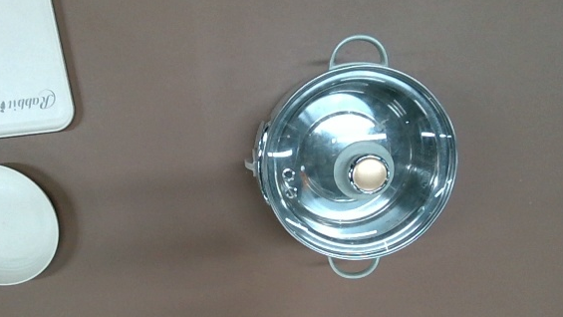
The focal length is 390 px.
By my estimate, the pot is 17.0 in from the camera.
By my estimate, the plate at pixel (7,226) is 24.4 in from the camera.
From the plate at pixel (7,226) to the pot at pixel (352,164) it is 22.1 in.
